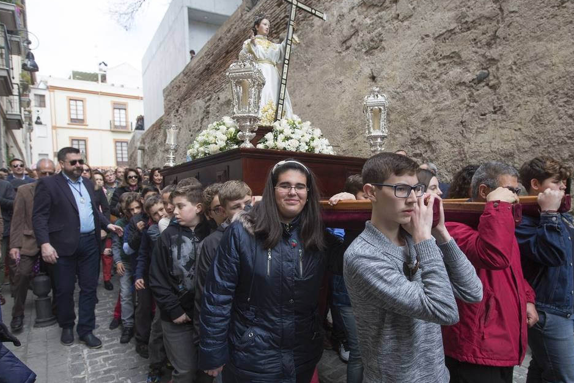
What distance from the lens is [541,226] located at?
2.09 m

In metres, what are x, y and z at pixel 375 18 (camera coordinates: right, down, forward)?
(1.57, -3.02, 6.80)

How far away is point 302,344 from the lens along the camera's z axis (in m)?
2.04

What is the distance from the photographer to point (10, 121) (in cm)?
1751

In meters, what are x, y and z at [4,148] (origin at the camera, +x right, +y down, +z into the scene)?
(-11.14, -1.67, 15.87)

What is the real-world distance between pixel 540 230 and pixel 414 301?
3.84 ft

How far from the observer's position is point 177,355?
2.78m

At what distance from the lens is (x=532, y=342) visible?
2394 millimetres

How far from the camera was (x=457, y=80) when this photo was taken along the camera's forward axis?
17.3 feet

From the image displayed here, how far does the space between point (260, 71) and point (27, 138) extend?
3094 centimetres

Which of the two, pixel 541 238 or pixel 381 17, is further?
pixel 381 17

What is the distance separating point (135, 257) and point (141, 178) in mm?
3928

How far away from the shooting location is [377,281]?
1.52 m

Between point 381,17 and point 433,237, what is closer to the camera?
point 433,237

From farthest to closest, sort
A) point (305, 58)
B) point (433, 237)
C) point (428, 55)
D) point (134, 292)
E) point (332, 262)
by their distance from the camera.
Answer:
1. point (305, 58)
2. point (428, 55)
3. point (134, 292)
4. point (332, 262)
5. point (433, 237)

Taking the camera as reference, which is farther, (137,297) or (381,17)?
(381,17)

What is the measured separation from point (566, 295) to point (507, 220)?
3.30 ft

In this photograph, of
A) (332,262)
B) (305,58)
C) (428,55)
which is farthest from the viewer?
(305,58)

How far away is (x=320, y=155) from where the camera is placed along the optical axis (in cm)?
383

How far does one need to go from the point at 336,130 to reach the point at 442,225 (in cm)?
627

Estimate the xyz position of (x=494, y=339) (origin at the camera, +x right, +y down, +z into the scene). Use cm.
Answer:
(106, 75, 187)

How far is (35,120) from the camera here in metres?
32.2

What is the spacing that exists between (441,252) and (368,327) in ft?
1.53
